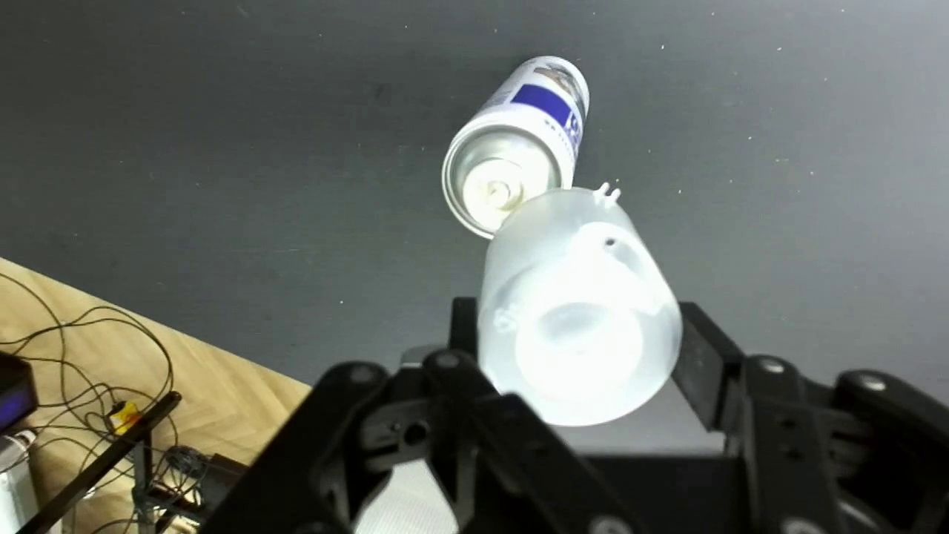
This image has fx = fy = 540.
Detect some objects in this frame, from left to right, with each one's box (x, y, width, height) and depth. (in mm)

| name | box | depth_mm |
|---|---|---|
| black electronic device | [0, 353, 39, 80] | 2051 |
| black rod | [18, 392, 164, 142] | 1615 |
| white bottle | [442, 56, 148, 182] | 237 |

